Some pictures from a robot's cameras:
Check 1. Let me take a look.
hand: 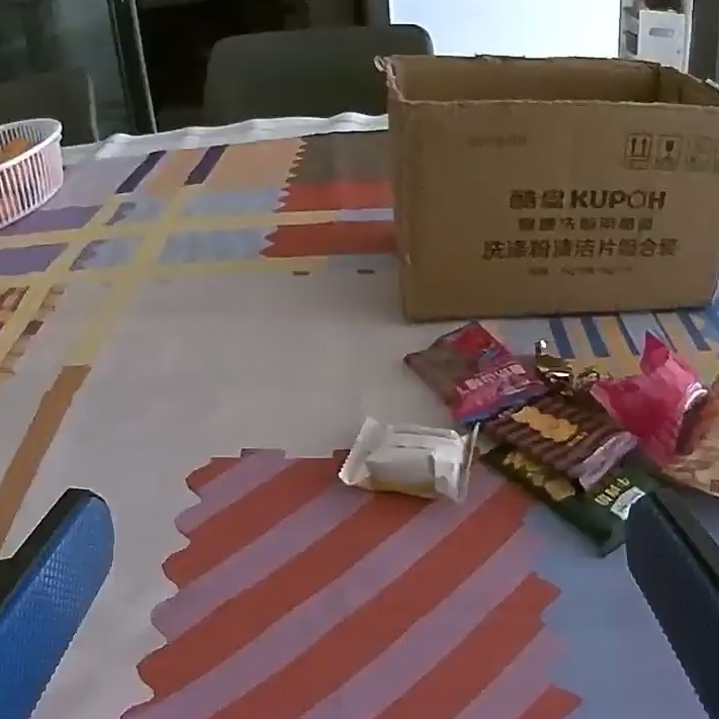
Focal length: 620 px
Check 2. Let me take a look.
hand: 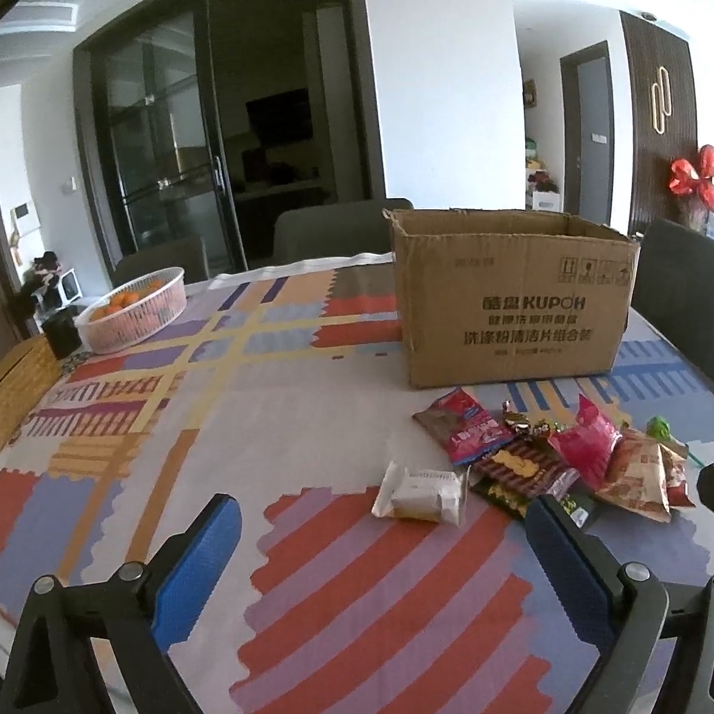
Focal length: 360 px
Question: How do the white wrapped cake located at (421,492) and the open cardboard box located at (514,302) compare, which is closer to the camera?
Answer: That's the white wrapped cake.

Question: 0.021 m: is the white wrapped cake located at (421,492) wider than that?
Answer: yep

